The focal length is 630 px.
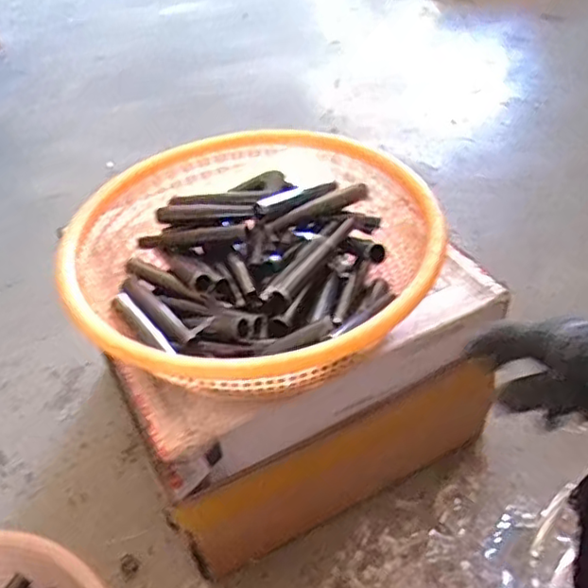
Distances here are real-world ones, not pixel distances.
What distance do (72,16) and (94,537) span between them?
199.1 centimetres

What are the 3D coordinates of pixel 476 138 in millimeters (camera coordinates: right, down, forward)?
(434, -369, 1490)

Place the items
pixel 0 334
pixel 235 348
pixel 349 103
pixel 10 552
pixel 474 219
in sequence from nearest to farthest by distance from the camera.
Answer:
1. pixel 235 348
2. pixel 10 552
3. pixel 0 334
4. pixel 474 219
5. pixel 349 103

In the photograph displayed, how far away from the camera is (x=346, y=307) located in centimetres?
72.8

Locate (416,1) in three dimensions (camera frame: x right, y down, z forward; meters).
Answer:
(0.399, -0.954, 2.045)

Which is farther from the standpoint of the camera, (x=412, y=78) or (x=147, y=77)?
(x=147, y=77)

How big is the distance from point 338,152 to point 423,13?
152.1 cm

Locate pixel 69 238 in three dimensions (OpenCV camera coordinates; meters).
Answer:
(-0.242, -0.060, 0.678)

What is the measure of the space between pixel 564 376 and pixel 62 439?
2.645 feet

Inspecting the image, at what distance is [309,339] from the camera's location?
2.024 ft

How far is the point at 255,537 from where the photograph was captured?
0.829 metres

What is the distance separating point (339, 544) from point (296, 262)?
1.317 feet

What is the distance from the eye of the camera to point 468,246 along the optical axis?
1.228 meters

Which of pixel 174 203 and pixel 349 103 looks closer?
pixel 174 203

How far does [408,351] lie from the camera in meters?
0.726

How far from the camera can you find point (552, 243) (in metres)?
1.246

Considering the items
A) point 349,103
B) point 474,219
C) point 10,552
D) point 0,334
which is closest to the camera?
point 10,552

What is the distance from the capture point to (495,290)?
29.53 inches

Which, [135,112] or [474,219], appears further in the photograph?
[135,112]

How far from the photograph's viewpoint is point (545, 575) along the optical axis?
77.3cm

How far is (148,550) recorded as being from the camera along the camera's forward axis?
848 millimetres

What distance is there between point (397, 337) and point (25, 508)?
60.6cm

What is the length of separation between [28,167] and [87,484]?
883 millimetres
